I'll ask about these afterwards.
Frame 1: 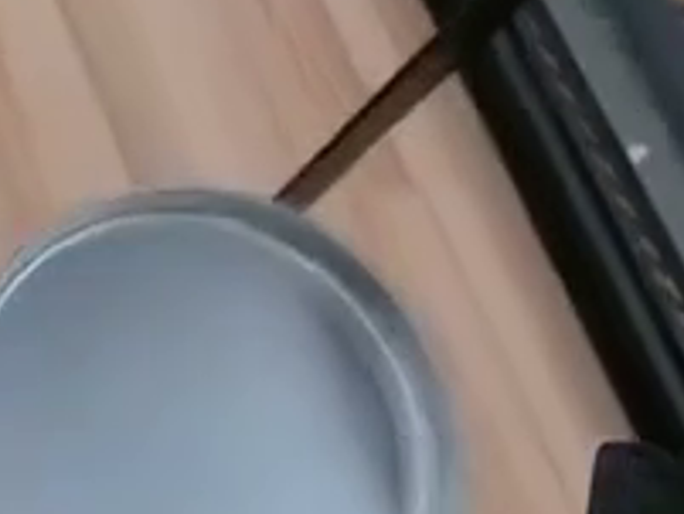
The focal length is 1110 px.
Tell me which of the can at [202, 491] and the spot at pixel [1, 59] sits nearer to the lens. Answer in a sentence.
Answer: When the can at [202, 491] and the spot at pixel [1, 59] are compared by distance to the camera, the closer is the can at [202, 491].
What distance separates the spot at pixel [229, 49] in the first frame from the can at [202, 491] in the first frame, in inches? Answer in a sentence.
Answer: The 3D distance between the spot at pixel [229, 49] in the first frame and the can at [202, 491] in the first frame comes to 9.3 inches.
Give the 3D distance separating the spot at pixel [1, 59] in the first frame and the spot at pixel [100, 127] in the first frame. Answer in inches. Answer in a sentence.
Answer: The spot at pixel [1, 59] in the first frame and the spot at pixel [100, 127] in the first frame sit about 1.4 inches from each other.
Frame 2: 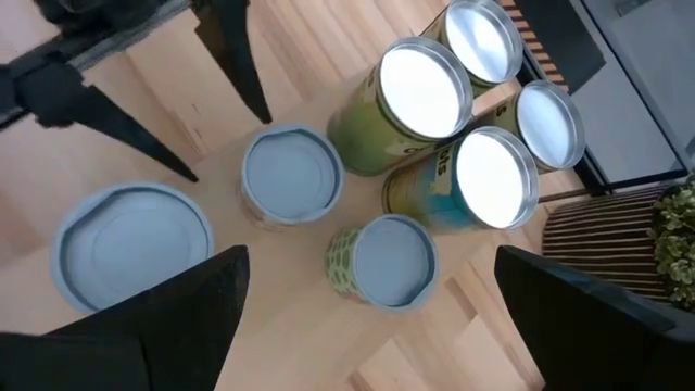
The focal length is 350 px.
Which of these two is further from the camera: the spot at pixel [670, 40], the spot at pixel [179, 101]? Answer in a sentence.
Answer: Looking at the spot at pixel [670, 40] and the spot at pixel [179, 101], the one further back is the spot at pixel [670, 40].
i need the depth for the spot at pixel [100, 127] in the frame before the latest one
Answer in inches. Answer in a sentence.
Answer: Along the camera's viewing axis, the spot at pixel [100, 127] in the frame before the latest one is 12.4 inches out.
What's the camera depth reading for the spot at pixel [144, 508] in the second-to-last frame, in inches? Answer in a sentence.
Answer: Seen from the camera, the spot at pixel [144, 508] in the second-to-last frame lies at a depth of 5.0 inches.
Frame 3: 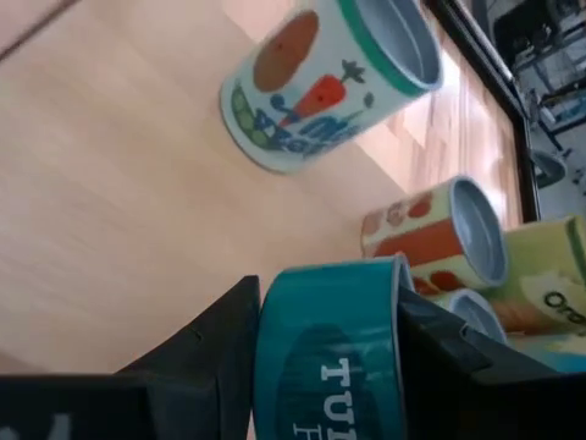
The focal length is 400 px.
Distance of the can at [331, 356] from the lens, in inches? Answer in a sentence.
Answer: The distance from the camera to the can at [331, 356] is 3.2 inches.
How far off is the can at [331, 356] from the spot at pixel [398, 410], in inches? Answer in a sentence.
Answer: Measured in 3D, the distance from the spot at pixel [398, 410] to the can at [331, 356] is 0.6 inches.
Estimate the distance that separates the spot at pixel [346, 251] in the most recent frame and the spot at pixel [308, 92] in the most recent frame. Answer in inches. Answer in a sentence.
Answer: The Euclidean distance from the spot at pixel [346, 251] in the most recent frame to the spot at pixel [308, 92] in the most recent frame measures 3.8 inches.
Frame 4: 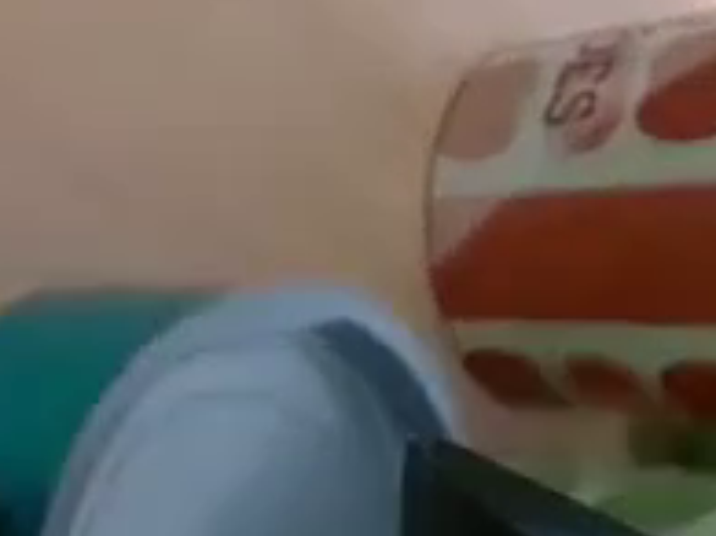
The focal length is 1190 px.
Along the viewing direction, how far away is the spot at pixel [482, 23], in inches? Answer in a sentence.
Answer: From the look of it, the spot at pixel [482, 23] is 8.0 inches from the camera.
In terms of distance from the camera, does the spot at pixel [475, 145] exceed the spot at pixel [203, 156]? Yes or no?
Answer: Yes
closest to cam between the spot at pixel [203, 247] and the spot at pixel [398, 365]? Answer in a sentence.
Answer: Measured from the camera, the closer of the spot at pixel [203, 247] and the spot at pixel [398, 365] is the spot at pixel [398, 365].
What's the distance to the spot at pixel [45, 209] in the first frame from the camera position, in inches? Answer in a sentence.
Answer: The spot at pixel [45, 209] in the first frame appears at a camera distance of 11.6 inches.
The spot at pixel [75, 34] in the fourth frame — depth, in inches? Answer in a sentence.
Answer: The range from the camera to the spot at pixel [75, 34] in the fourth frame is 5.5 inches.
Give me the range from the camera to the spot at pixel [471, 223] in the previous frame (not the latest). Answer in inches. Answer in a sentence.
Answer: From the look of it, the spot at pixel [471, 223] in the previous frame (not the latest) is 9.1 inches from the camera.
